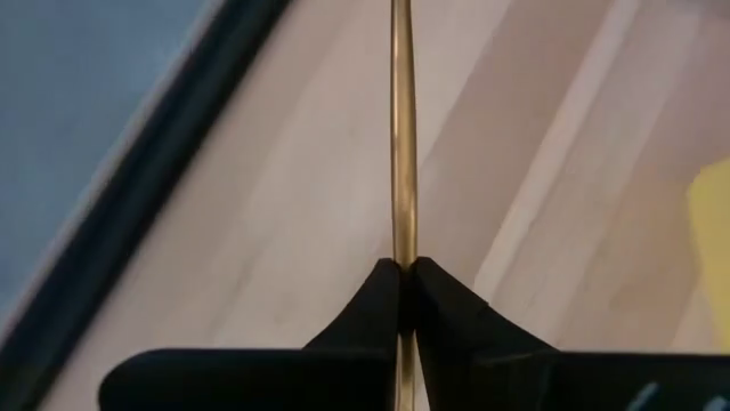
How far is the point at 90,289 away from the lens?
16.2 centimetres

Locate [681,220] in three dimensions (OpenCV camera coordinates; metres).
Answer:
(0.151, 0.005, 0.176)

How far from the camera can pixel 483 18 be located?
18.8cm

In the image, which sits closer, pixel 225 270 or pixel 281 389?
pixel 281 389

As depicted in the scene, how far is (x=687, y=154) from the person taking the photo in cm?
18.1

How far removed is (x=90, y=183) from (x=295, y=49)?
114 millimetres

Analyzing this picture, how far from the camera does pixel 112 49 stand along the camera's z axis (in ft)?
0.587

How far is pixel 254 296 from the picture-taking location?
16.9 centimetres

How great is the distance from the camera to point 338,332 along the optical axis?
0.064 metres

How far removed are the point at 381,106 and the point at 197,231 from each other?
105mm

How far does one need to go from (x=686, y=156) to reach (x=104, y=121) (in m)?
0.282

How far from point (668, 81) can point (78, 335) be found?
309 mm

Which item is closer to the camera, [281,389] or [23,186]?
[281,389]

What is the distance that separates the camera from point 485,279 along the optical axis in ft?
0.564

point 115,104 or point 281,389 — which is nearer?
point 281,389

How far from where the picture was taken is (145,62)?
6.96 inches

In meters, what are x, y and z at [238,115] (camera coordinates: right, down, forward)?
(-0.063, -0.045, 0.178)

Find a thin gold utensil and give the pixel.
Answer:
(402, 136)
